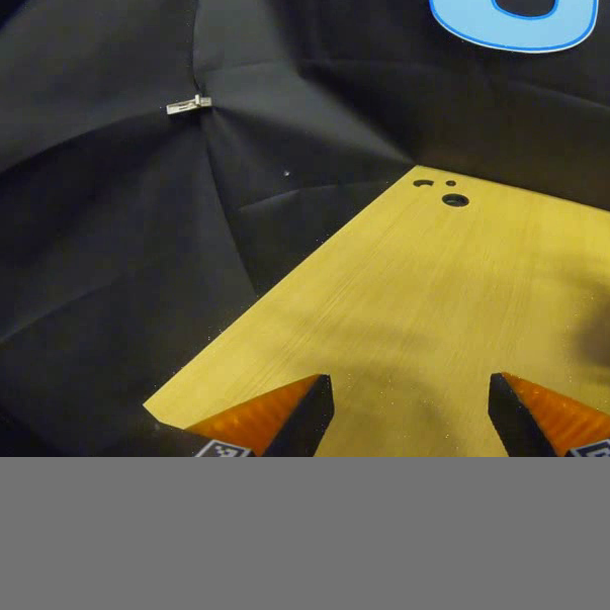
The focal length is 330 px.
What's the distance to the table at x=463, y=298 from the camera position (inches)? 15 inches
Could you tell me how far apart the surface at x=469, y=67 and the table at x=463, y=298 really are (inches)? 18 inches
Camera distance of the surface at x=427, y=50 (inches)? 19 inches
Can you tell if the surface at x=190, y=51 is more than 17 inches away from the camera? Yes
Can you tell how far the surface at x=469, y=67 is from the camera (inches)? 18 inches
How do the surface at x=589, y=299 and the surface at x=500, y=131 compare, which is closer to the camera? The surface at x=589, y=299
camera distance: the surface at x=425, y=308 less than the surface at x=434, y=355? No
